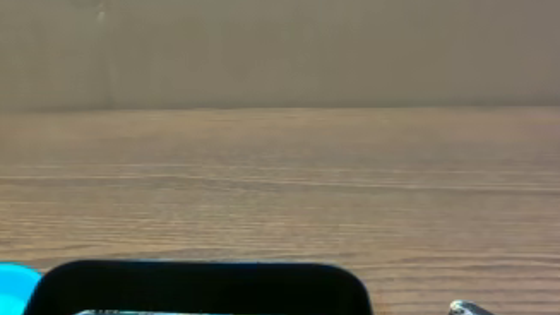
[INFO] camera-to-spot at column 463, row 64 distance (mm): 608
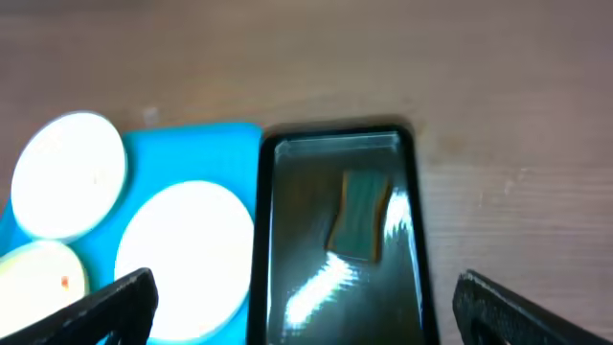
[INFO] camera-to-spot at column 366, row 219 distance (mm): 360
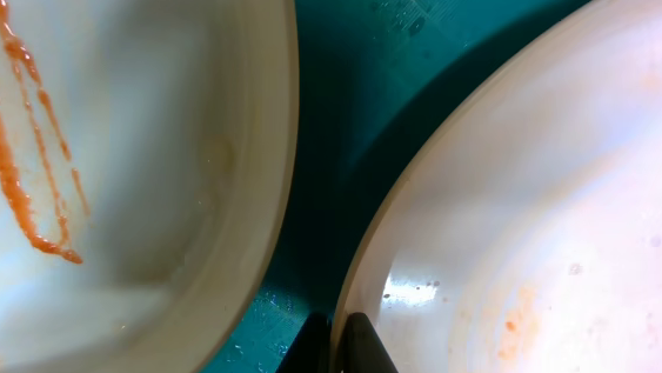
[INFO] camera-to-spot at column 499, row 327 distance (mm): 98
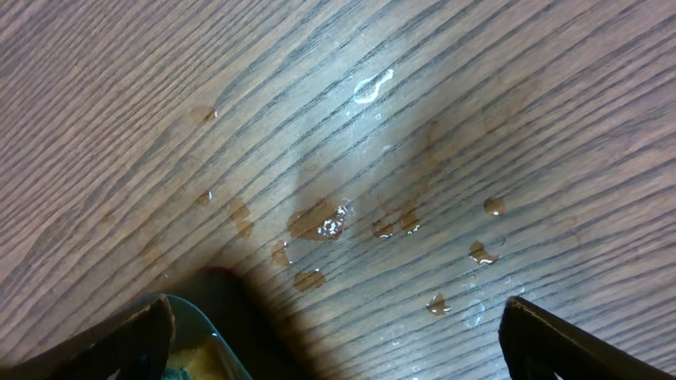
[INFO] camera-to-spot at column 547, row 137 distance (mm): 149
